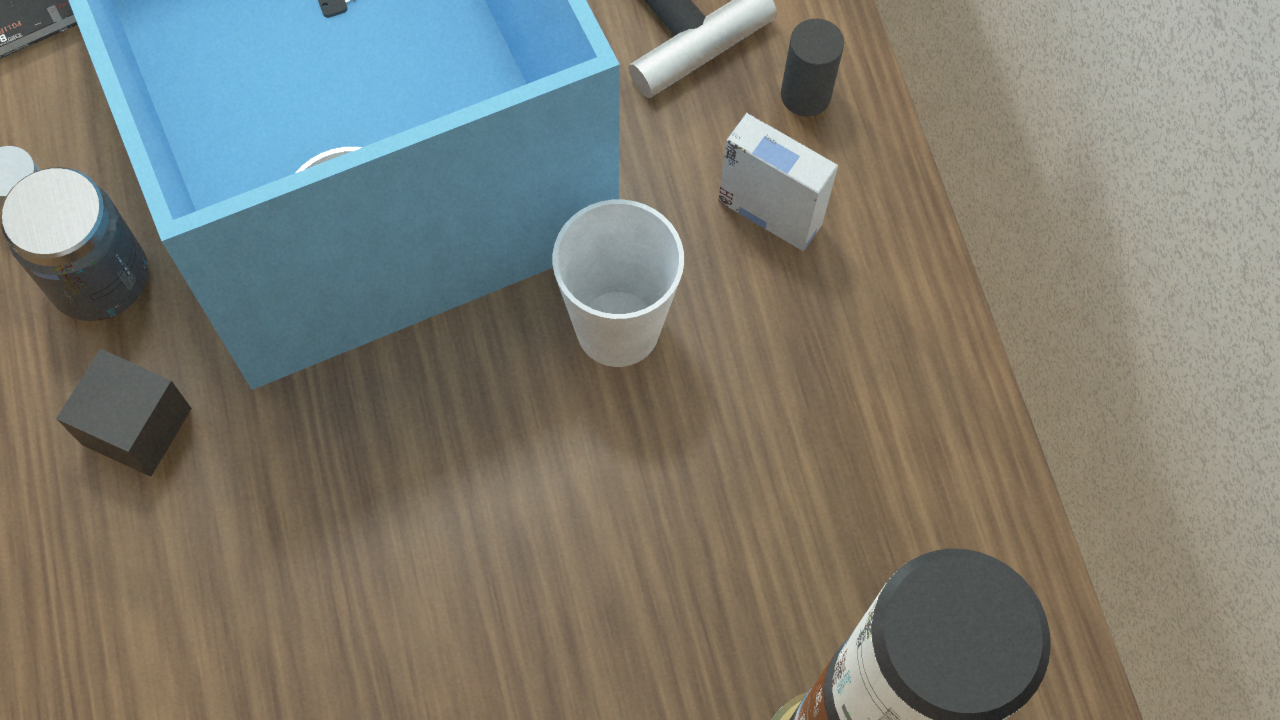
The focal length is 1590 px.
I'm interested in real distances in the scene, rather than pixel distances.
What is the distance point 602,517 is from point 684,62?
32.4 centimetres

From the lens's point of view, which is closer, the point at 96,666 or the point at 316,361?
the point at 96,666

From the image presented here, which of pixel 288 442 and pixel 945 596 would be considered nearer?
pixel 945 596

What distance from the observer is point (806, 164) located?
3.269 ft

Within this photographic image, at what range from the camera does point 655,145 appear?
1096 mm

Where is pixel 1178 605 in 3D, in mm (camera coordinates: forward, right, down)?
(1237, 419, 191)

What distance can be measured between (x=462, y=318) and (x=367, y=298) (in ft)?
0.273

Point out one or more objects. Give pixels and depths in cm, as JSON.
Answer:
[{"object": "cup", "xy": [618, 278], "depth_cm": 103.6}, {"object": "jar", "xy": [74, 243], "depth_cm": 95.5}]

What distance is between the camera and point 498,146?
34.90 inches

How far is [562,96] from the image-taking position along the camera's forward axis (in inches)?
34.19

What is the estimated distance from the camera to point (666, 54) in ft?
3.585

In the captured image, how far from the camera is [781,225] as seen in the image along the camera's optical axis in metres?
1.055

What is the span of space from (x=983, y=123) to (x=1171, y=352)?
0.344m

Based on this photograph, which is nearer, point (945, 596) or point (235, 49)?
point (945, 596)

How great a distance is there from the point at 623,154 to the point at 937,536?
33.5 cm

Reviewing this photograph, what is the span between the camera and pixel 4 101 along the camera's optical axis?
1101 millimetres

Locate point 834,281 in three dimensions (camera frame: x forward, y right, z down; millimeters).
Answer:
(1061, 130, -52)

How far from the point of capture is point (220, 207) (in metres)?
0.829
